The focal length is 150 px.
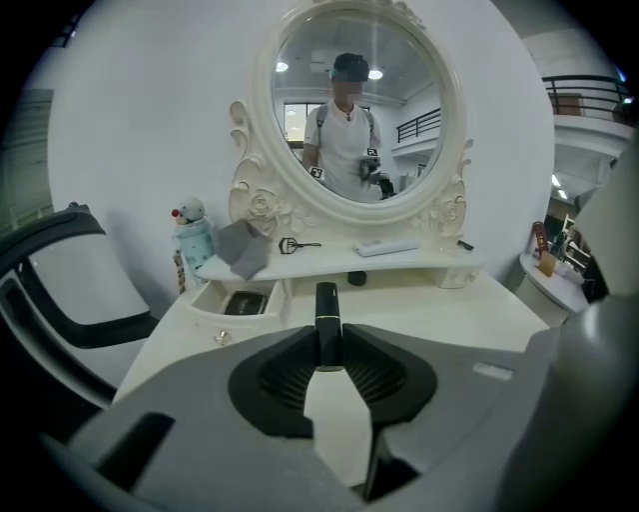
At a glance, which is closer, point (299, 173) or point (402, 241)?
point (299, 173)

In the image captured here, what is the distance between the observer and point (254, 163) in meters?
0.270

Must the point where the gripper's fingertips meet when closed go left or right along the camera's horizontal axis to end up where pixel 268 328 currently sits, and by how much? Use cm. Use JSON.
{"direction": "left", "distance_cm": 8.6}

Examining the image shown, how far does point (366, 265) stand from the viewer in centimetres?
28.4

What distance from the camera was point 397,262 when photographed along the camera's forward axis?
29.1 centimetres

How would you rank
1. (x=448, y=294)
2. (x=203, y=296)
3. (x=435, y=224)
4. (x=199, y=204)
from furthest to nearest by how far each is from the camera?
(x=435, y=224) > (x=448, y=294) > (x=199, y=204) > (x=203, y=296)

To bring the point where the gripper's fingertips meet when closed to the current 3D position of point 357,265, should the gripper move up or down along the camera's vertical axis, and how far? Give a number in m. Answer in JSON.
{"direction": "up", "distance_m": 0.031}

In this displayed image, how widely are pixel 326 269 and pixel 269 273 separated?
10.3 centimetres

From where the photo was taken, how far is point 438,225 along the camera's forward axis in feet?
1.225

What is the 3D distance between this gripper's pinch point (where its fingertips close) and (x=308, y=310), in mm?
200

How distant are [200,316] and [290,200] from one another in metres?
0.279

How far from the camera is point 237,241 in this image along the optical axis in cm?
28.9

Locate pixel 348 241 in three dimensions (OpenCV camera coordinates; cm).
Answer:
(6.3, -3.1, 36.7)

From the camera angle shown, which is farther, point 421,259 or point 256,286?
point 421,259

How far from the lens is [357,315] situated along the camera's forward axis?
0.284 m

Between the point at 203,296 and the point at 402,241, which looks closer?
the point at 203,296

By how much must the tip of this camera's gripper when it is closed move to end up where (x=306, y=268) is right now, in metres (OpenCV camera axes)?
(-0.039, -0.027, 0.159)

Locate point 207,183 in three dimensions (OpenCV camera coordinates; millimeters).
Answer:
(-271, -165, 283)

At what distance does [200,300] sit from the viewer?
21.5 cm

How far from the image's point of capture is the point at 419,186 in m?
0.341

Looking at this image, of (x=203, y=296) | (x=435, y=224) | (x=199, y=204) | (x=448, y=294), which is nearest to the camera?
(x=203, y=296)

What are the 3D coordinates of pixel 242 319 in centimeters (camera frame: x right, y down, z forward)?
(-11.1, 9.0, 18.3)

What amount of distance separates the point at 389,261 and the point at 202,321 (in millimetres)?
354

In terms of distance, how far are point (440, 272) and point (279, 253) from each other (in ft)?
1.339

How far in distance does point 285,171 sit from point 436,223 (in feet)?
1.389

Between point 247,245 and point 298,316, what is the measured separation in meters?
0.172

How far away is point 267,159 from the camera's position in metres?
0.269
